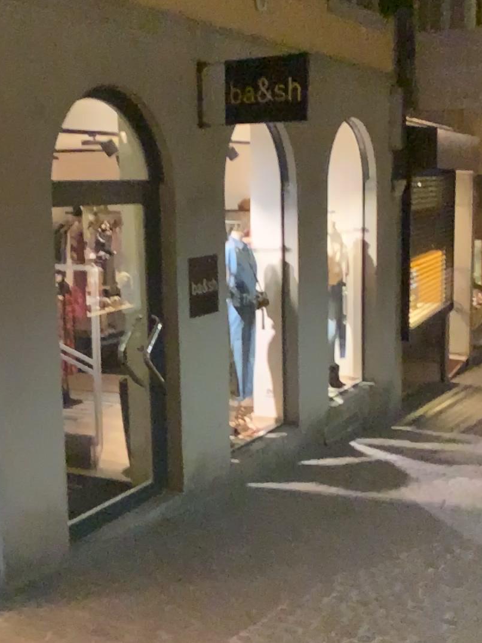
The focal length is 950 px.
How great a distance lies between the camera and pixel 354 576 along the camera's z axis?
4939 millimetres

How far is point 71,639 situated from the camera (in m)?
4.05

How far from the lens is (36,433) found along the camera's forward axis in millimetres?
4844

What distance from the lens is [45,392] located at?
487 cm
